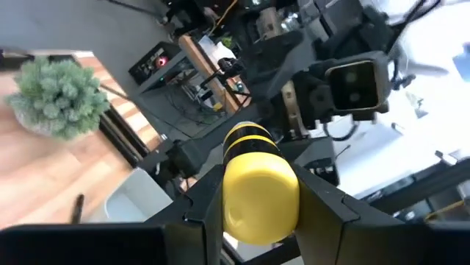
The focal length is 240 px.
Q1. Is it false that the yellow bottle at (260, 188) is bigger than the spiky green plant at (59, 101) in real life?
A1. Yes.

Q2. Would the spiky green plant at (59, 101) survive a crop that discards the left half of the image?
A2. No.

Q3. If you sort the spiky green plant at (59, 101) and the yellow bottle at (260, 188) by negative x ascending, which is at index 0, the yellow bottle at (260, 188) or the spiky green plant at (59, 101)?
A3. The yellow bottle.

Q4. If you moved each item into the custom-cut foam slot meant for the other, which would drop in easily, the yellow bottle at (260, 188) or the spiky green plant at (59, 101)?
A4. The yellow bottle.

